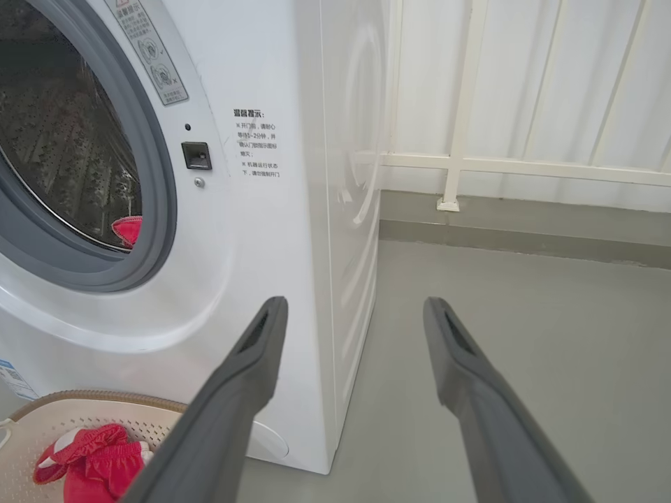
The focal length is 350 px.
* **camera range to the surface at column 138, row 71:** 27 cm.
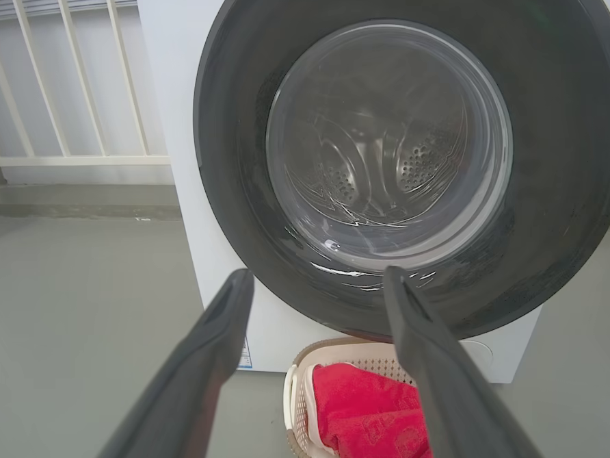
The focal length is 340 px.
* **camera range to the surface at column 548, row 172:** 41 cm.
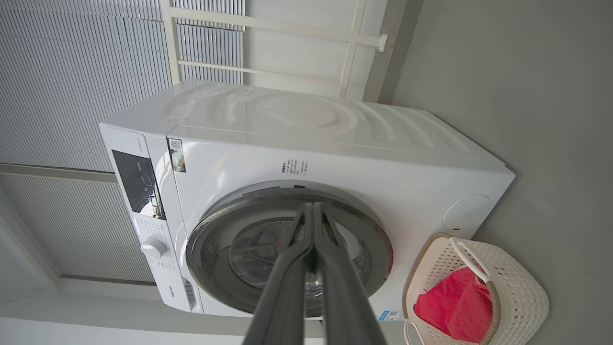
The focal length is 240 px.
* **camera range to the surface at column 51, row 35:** 109 cm.
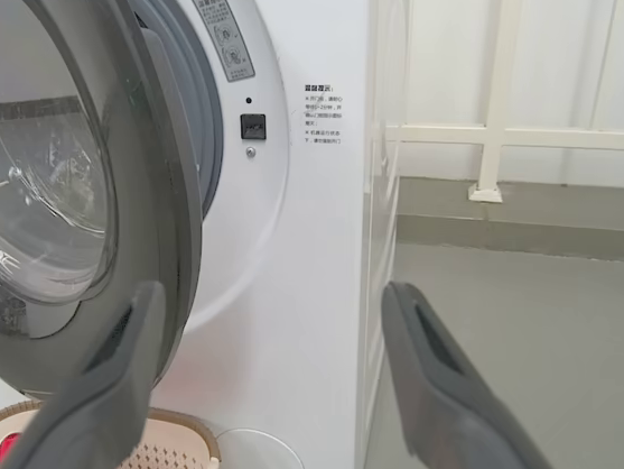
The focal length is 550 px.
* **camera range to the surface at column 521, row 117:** 135 cm.
